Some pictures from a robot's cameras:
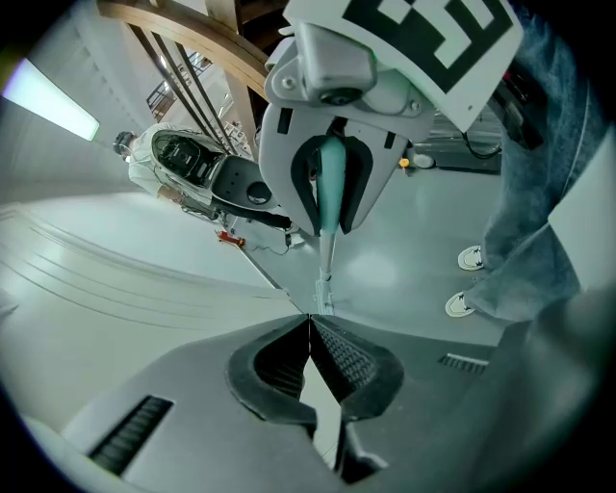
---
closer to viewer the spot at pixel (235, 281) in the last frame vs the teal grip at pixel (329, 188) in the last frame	teal grip at pixel (329, 188) in the last frame
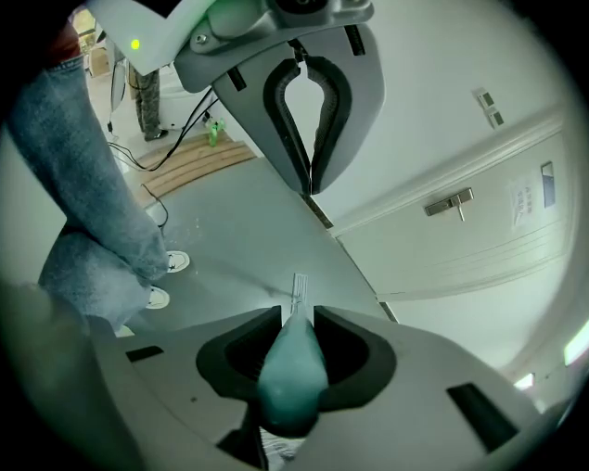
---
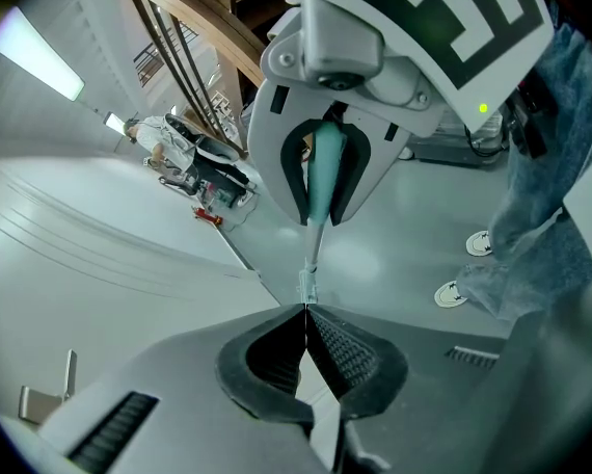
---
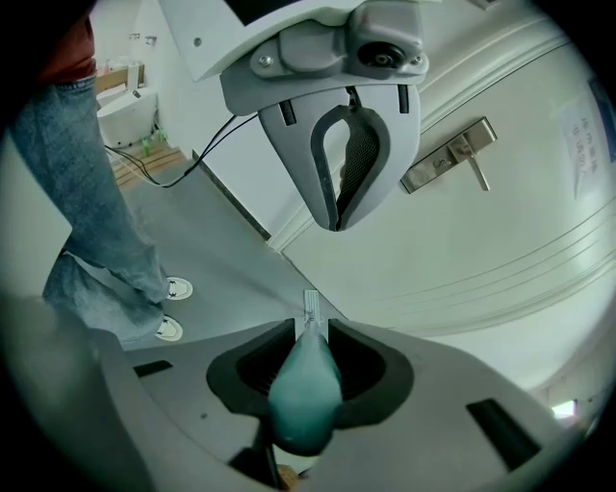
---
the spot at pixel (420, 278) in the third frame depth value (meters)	0.720
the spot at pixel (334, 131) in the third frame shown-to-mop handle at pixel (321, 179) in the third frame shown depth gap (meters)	0.027
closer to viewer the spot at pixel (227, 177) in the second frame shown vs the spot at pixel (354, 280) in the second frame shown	spot at pixel (227, 177) in the second frame shown
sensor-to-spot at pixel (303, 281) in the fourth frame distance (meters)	1.147
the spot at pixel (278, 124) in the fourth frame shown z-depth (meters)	0.066
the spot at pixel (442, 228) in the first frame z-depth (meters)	0.721
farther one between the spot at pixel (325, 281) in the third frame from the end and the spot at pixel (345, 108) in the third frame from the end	spot at pixel (325, 281) in the third frame from the end
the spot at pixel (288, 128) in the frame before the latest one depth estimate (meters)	0.081
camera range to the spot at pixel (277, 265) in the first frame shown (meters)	1.698
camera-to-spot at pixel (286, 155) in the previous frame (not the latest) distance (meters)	0.095
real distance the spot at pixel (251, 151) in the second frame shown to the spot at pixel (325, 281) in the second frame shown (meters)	1.615
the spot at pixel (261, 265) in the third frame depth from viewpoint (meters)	1.599
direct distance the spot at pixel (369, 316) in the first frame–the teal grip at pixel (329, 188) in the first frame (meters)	1.008
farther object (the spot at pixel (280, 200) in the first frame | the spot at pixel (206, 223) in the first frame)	spot at pixel (206, 223) in the first frame
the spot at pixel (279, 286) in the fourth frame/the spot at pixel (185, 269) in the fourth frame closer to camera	spot at pixel (185, 269) in the fourth frame
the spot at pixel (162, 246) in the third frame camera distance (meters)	0.901
